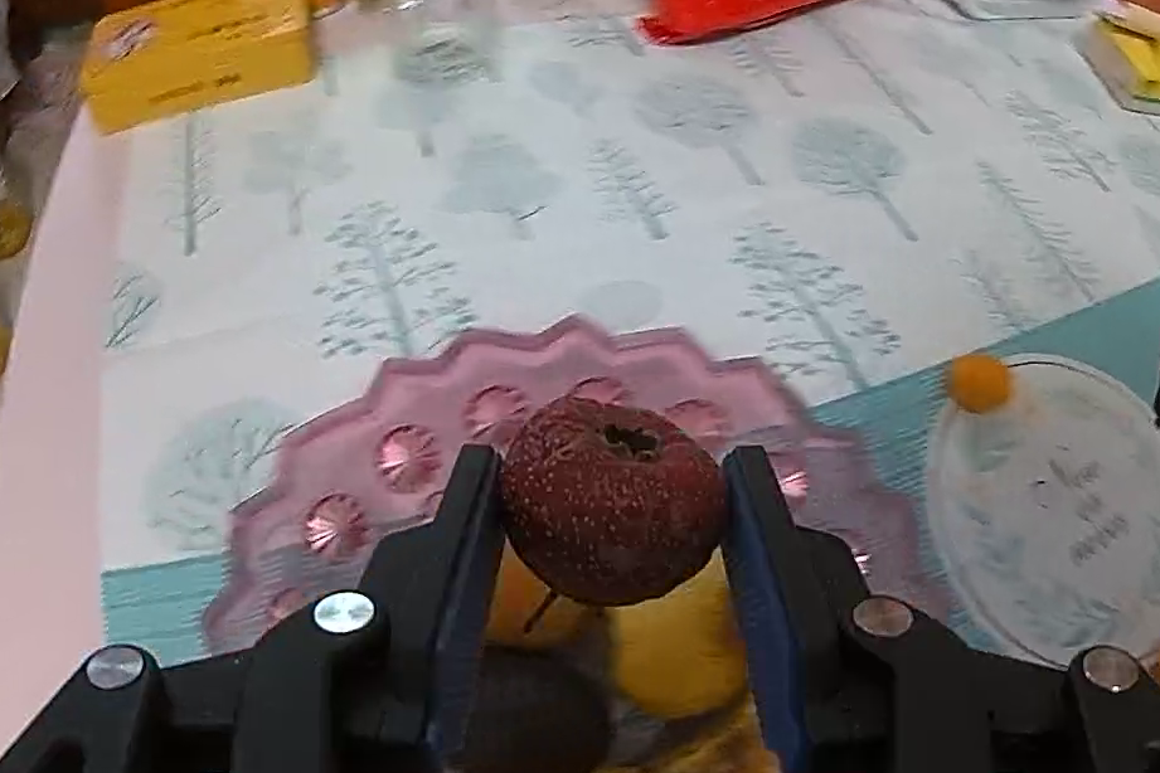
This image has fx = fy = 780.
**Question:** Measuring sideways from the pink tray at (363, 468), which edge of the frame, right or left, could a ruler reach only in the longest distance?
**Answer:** right

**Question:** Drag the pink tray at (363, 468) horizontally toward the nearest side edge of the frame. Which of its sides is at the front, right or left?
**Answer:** left

